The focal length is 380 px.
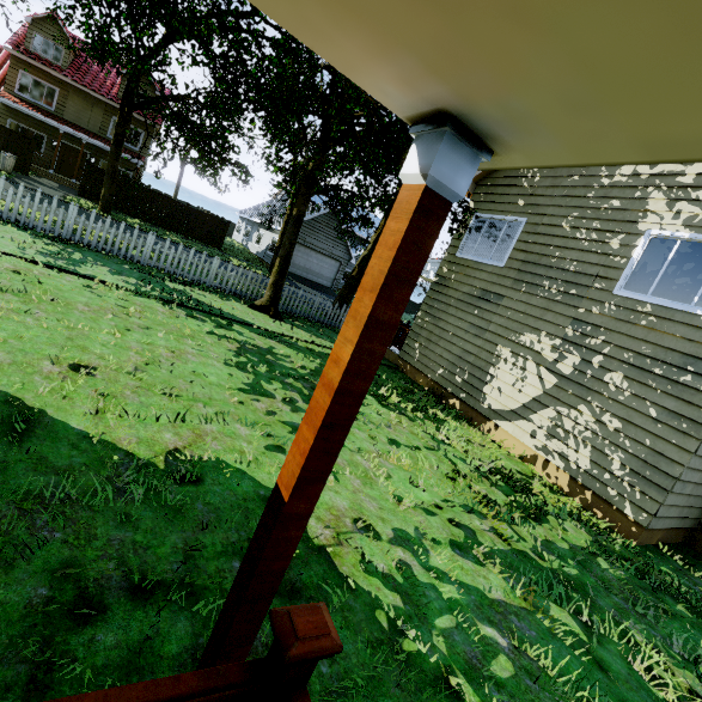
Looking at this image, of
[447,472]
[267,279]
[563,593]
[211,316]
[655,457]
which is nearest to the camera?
[563,593]

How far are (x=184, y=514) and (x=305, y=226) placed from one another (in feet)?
95.1

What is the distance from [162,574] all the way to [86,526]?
69 centimetres

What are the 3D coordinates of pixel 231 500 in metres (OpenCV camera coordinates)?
(-1.11, 1.39, 3.58)

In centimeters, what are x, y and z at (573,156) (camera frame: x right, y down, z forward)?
(60, -53, 102)

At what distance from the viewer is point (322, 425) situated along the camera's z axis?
4.40ft

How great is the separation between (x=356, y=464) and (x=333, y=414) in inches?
163

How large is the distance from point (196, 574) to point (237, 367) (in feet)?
14.5

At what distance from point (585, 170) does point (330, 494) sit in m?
9.61

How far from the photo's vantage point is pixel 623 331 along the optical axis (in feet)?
24.8

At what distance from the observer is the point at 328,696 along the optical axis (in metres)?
2.32

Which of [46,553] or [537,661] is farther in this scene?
[537,661]

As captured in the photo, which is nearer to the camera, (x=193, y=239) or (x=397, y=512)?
(x=397, y=512)

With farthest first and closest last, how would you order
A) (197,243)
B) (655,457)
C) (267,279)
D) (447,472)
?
(197,243) → (267,279) → (655,457) → (447,472)

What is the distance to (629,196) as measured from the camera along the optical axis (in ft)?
26.5

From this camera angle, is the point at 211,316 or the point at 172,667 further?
the point at 211,316

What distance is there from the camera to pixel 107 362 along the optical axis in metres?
5.09

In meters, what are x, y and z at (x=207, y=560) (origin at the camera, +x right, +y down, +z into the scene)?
(-1.07, 1.56, 2.87)

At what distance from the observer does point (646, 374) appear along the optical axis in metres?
7.08

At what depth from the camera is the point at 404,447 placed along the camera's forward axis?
21.5 ft

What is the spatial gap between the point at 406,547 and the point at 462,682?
128cm

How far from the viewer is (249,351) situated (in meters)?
8.07

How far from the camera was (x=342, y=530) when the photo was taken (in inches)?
151
